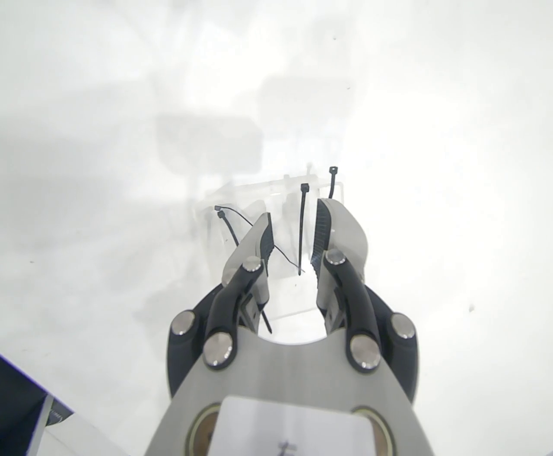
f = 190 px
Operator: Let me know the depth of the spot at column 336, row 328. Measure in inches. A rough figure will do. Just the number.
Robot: 3
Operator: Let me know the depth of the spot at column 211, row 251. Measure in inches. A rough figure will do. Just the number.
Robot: 6
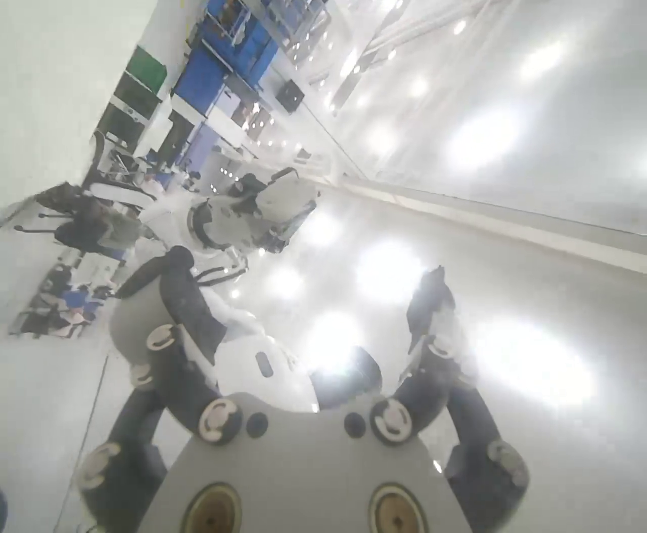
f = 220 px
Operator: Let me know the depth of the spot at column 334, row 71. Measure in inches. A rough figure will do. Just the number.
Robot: 211
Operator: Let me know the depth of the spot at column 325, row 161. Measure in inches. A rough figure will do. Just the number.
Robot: 230
